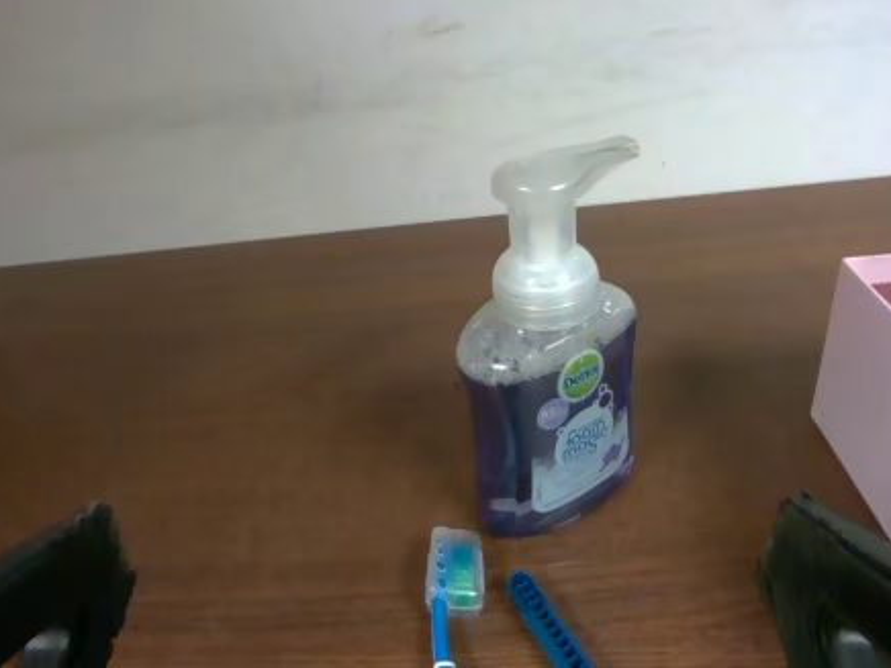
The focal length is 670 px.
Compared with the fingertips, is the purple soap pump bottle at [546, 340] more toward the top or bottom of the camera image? top
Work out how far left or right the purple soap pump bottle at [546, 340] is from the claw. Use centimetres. right: 3.7 cm
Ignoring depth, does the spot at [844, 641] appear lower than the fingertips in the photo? yes
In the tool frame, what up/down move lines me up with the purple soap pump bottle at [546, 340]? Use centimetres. down: 5.3 cm
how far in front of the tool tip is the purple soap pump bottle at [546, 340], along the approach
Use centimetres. ~15.2 cm
